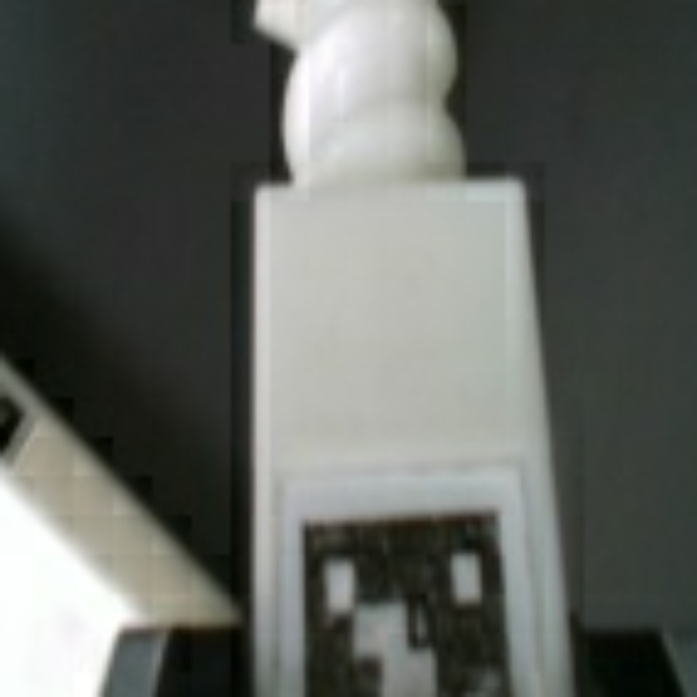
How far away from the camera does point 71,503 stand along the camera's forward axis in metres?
0.172

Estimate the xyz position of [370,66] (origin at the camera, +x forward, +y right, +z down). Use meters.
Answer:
(0.087, 0.003, -0.018)

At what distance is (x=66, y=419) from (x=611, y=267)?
14.2cm

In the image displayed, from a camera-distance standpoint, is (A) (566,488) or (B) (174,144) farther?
(A) (566,488)

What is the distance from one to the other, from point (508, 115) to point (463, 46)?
1.6 cm

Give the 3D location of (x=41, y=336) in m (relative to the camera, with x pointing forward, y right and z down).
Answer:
(0.188, -0.074, -0.002)

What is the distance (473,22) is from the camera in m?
0.194

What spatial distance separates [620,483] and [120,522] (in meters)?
0.133

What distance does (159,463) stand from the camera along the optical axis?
0.643 feet

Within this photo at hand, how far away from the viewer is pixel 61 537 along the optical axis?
0.162 metres

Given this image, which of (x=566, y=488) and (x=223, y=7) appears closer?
(x=223, y=7)

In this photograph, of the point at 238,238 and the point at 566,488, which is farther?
the point at 566,488

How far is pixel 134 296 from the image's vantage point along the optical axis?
0.190 metres

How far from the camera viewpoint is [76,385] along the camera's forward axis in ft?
0.625

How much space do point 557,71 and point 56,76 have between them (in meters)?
0.124

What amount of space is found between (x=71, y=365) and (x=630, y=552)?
0.152 m

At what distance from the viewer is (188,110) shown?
0.610ft

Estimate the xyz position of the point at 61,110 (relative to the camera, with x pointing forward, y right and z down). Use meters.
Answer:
(0.182, -0.067, -0.032)

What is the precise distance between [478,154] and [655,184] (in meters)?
0.049

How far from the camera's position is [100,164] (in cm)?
18.5

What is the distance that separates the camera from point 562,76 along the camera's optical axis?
0.199 m
